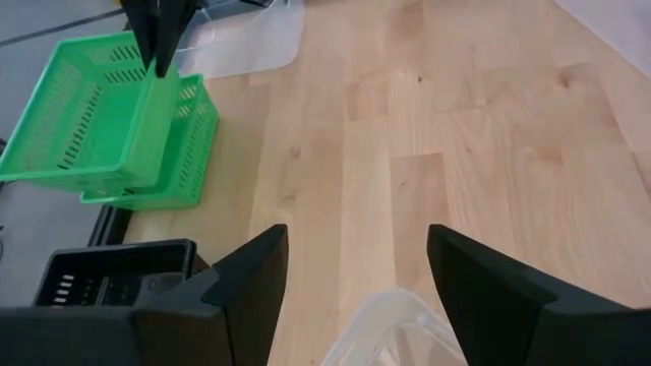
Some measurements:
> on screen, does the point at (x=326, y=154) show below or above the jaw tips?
above
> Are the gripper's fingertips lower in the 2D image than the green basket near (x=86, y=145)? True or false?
true
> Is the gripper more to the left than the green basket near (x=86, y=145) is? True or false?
false
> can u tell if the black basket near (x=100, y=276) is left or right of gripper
left
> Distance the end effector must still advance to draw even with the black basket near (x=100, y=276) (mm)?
180
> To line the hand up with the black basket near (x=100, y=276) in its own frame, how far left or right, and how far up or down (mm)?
240 to the left, 142 down
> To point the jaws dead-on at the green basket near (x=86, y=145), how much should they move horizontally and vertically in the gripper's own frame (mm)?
266 to the left, 22 down
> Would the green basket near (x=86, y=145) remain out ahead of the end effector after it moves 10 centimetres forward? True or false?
true
